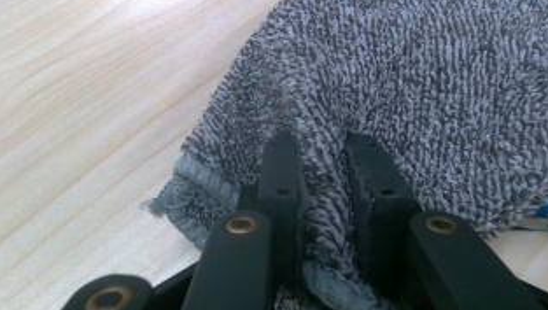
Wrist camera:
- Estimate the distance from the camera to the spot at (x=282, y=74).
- It's about 4.3 inches away.
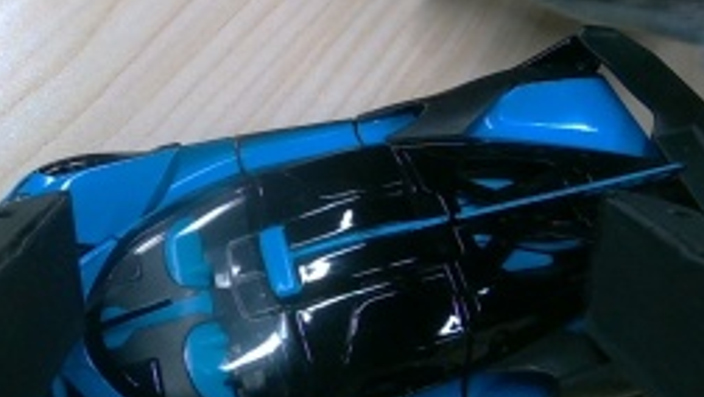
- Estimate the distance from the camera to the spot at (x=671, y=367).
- It's about 3.1 inches away.
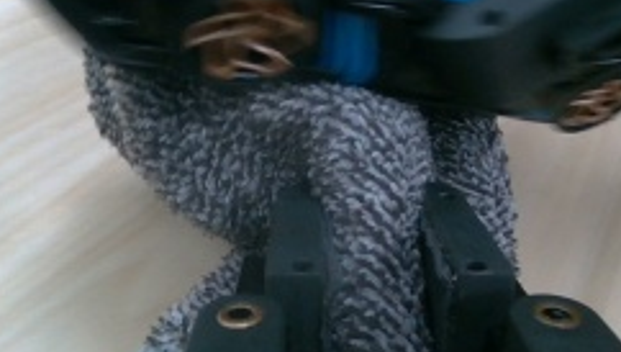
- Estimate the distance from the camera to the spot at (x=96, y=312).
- It's about 5.8 inches away.
